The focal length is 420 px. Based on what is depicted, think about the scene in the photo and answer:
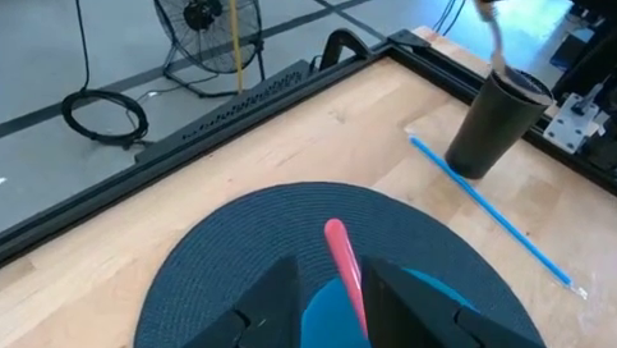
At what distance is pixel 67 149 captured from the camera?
1533 mm

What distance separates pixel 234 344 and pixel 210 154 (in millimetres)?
438

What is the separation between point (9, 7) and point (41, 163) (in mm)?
1164

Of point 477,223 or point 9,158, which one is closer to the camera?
point 477,223

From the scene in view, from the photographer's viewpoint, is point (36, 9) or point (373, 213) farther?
point (36, 9)

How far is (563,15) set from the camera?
10.935ft

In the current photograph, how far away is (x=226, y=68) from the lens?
1941 millimetres

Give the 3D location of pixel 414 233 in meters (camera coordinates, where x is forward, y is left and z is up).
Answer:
(0.467, -0.118, -0.067)

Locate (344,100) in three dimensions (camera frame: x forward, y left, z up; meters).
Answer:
(0.621, -0.052, 0.108)

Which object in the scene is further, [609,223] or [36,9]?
[36,9]

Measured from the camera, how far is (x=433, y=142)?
0.602 meters

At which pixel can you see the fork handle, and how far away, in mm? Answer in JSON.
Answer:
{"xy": [344, 259], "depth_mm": 313}

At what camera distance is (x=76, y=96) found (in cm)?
150.0

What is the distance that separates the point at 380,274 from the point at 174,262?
1.048 ft

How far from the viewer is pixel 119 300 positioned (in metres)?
0.338

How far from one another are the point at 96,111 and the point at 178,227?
4.889 feet

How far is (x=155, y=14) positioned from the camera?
7.598 ft

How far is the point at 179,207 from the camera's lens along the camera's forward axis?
41.9 cm
